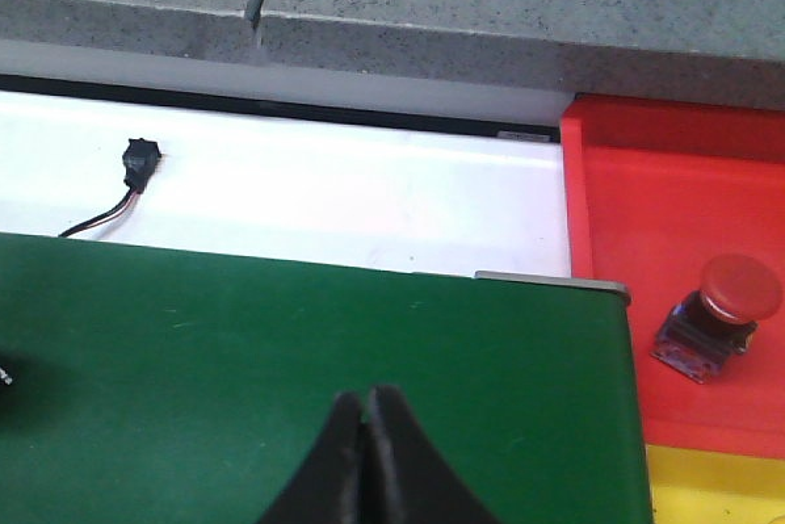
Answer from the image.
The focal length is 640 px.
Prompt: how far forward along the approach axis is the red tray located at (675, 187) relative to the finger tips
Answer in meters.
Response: 0.355 meters

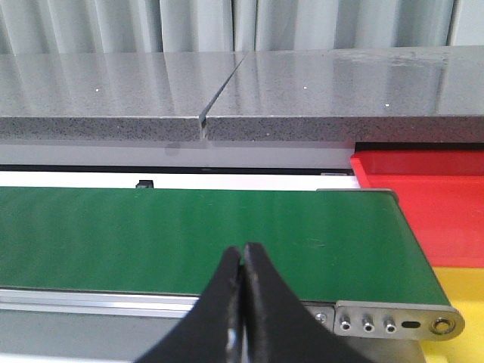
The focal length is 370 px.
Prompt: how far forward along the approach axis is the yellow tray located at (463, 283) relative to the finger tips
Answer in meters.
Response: 0.181 meters

